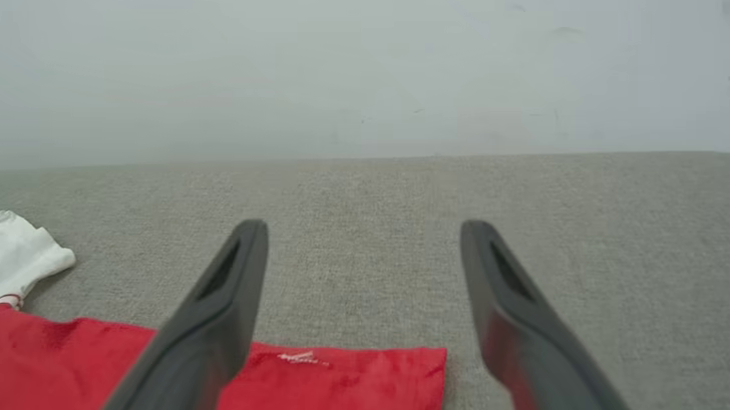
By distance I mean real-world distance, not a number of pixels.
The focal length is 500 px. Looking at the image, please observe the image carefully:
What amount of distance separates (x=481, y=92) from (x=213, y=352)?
0.55m

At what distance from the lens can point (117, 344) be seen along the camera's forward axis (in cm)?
27.0

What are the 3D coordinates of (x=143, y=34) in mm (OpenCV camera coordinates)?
(-266, -206, 583)

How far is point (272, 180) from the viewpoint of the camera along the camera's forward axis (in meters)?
0.44

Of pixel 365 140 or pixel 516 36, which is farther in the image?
pixel 365 140

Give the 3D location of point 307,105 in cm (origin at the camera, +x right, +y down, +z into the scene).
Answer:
(-7.2, -12.4, 61.0)

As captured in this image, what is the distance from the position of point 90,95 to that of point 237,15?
0.792 ft

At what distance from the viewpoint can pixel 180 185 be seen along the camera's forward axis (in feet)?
1.47

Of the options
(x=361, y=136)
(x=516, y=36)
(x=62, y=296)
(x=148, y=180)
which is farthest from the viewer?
(x=361, y=136)

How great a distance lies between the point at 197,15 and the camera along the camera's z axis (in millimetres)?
563

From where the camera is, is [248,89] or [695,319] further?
[248,89]

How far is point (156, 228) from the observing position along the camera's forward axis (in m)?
0.38

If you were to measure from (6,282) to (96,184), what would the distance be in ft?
0.50

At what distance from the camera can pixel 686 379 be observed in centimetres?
24.0

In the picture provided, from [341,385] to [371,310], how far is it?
5.7 cm

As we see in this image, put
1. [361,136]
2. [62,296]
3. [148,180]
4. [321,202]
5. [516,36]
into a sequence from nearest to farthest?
[62,296] < [321,202] < [148,180] < [516,36] < [361,136]

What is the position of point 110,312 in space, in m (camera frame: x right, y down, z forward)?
(-0.162, 0.068, 0.307)

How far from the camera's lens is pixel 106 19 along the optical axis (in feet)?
1.89

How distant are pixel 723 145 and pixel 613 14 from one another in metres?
0.22

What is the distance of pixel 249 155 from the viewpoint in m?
0.66

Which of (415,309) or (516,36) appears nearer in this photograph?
(415,309)

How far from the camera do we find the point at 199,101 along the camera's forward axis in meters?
0.62

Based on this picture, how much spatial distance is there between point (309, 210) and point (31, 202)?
0.27m
